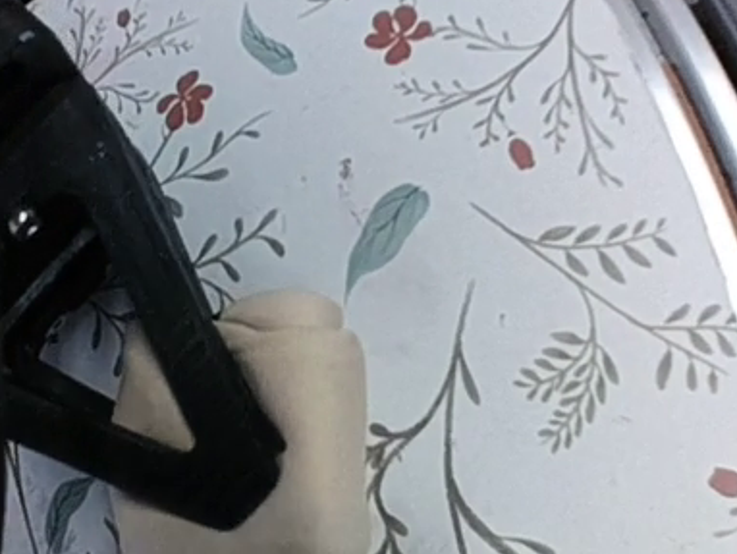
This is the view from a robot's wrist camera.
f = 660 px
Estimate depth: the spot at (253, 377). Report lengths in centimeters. 11.5cm
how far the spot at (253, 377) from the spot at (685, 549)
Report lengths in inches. 3.8in
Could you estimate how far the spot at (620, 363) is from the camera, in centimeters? 13.4cm
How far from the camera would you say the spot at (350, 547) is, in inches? 4.5in
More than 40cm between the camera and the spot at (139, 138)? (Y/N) N
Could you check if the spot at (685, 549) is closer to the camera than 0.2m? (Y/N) Y
